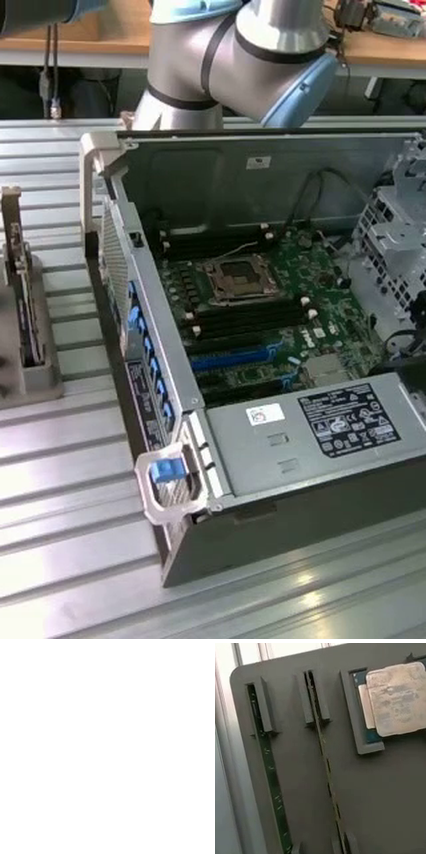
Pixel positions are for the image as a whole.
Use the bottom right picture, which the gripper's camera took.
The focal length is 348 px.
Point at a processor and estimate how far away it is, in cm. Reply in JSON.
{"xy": [400, 703], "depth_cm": 22.0}
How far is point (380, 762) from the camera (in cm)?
23.3
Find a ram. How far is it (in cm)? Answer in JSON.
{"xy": [327, 770], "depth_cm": 22.6}
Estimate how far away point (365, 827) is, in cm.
23.4
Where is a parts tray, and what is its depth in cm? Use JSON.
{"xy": [414, 805], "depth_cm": 23.4}
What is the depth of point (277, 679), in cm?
23.2
